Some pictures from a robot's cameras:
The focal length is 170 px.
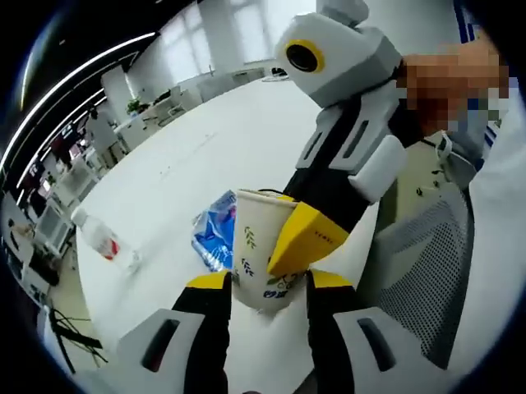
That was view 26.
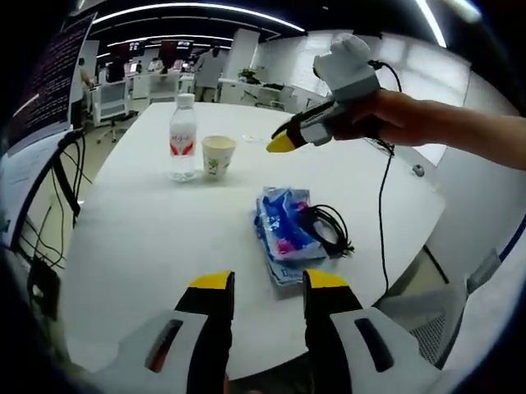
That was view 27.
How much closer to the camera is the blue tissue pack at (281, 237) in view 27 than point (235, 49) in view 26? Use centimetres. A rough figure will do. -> 192
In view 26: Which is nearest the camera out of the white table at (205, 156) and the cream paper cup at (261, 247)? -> cream paper cup
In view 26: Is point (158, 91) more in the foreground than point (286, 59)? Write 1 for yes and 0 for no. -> 0
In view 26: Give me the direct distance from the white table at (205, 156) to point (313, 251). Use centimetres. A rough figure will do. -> 50
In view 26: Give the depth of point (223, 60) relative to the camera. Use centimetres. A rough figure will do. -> 244
